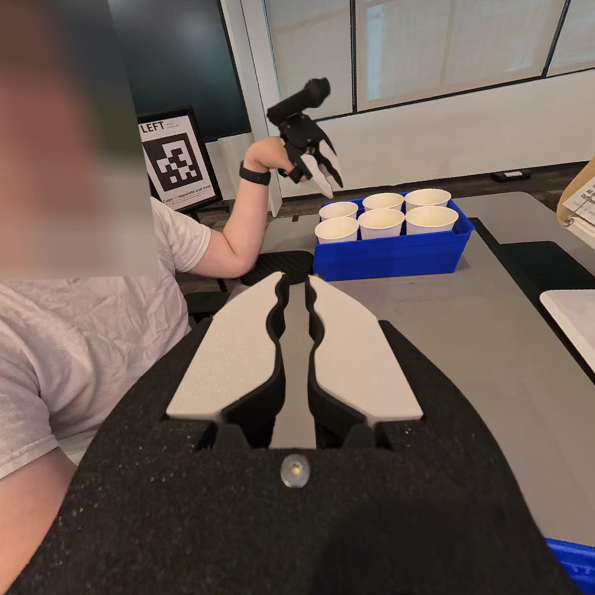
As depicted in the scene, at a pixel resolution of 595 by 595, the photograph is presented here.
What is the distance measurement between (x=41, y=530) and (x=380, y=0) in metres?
3.251

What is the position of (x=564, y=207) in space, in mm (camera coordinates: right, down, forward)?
(390, -131, 364)

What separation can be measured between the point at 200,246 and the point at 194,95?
1.401 m

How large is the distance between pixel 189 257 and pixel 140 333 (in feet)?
0.611

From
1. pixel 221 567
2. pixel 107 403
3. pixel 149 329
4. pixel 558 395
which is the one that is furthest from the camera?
pixel 149 329

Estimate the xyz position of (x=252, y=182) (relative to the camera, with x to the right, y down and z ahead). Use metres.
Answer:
(-0.095, -0.242, 0.525)

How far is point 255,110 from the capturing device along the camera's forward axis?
2349 mm

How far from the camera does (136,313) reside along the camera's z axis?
16.17 inches

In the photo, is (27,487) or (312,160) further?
(312,160)

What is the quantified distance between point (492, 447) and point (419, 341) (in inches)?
14.86

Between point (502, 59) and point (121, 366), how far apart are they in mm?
3362

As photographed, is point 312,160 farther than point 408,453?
Yes

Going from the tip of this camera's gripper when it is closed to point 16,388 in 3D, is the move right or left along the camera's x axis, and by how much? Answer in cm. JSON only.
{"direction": "left", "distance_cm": 28.3}

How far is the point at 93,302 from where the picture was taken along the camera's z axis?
35.5cm

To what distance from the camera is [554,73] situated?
2093mm

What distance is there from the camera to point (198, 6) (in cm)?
118.1

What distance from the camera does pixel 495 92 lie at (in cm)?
218.9

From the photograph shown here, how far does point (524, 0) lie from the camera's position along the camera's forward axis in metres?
1.883

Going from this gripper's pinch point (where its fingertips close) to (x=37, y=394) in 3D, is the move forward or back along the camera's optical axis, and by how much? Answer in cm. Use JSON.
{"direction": "forward", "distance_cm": 13.4}

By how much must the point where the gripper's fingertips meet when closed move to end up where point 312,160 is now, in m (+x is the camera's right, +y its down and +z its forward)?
(0.028, -0.242, 0.316)

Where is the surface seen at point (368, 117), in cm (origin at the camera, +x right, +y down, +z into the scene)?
(69.3, -175.7, 244.3)

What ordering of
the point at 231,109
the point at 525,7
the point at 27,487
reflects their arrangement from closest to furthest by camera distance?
1. the point at 27,487
2. the point at 231,109
3. the point at 525,7

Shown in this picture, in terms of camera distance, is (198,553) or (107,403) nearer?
(198,553)

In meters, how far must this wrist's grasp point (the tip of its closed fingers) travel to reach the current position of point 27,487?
0.305

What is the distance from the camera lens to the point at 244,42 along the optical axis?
214.0 cm

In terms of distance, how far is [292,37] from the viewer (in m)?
2.202

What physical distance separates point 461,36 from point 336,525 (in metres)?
3.254
